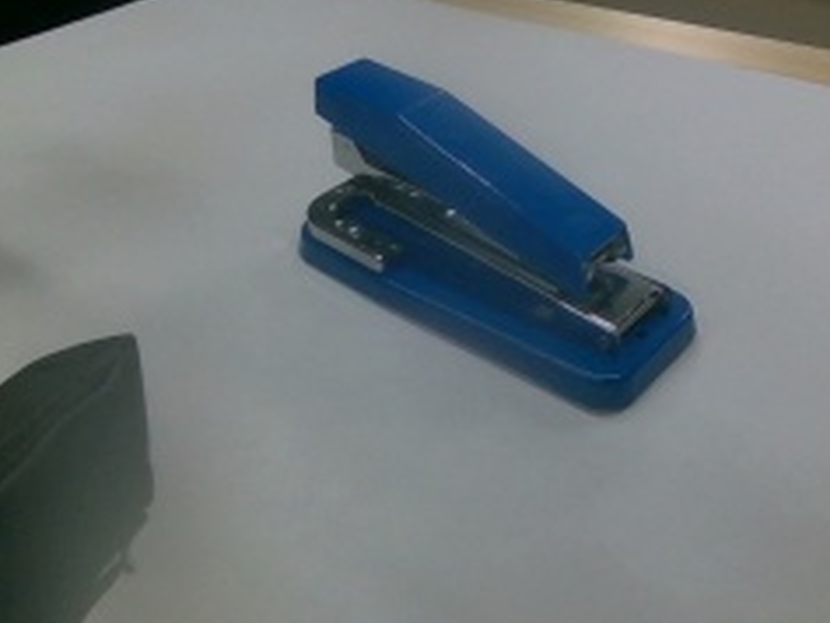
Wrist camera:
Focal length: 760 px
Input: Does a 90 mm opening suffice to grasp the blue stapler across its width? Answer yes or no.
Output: Yes.
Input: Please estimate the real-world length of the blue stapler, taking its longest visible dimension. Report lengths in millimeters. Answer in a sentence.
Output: Physically, the blue stapler is about 130 mm in length.
